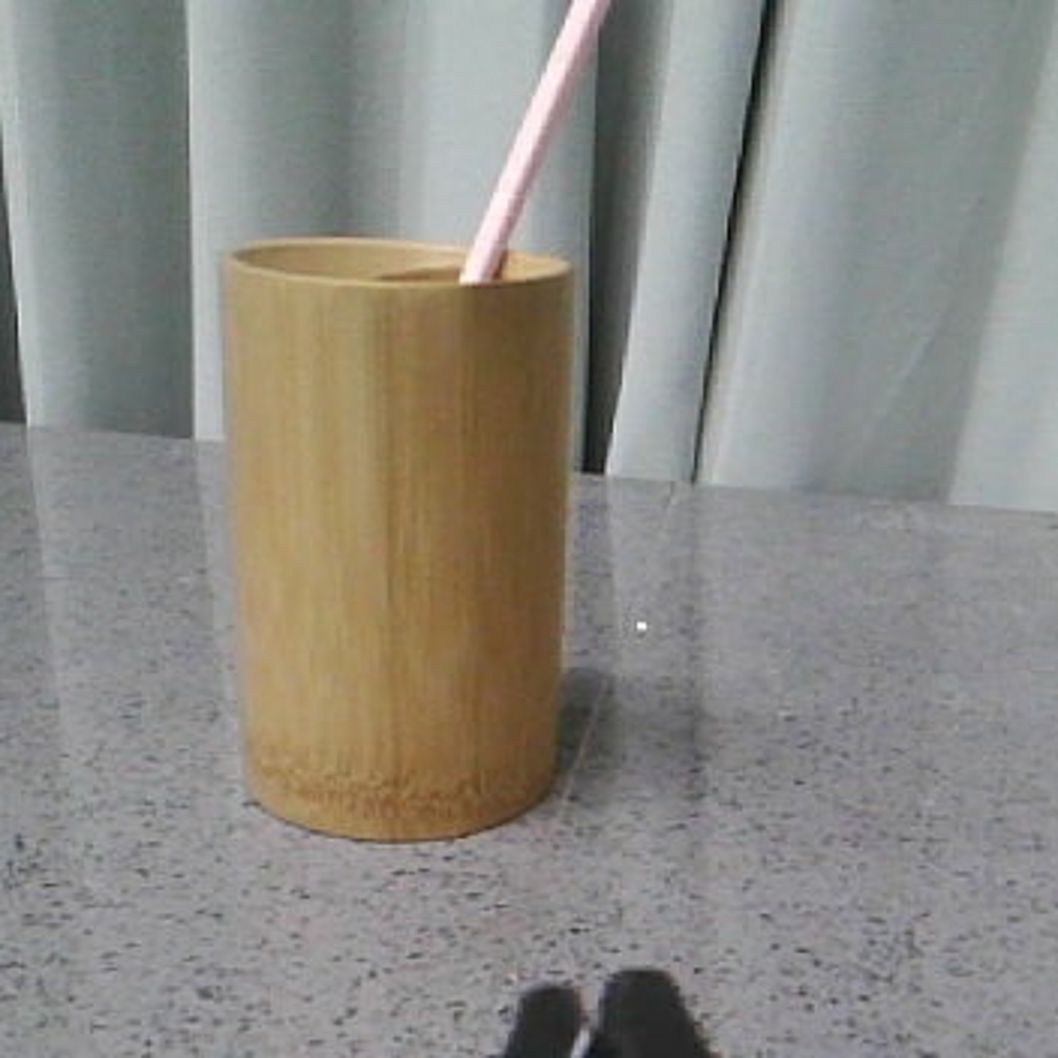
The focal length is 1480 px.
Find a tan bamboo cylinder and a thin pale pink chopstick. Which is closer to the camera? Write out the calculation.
Tan bamboo cylinder: at (398, 542), depth ≈ 31.8 cm
Thin pale pink chopstick: at (530, 136), depth ≈ 35.9 cm
Depths: 31.8 < 35.9
Answer: tan bamboo cylinder
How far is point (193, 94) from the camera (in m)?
0.64
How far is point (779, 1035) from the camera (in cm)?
28.5
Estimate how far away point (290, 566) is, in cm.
32.4
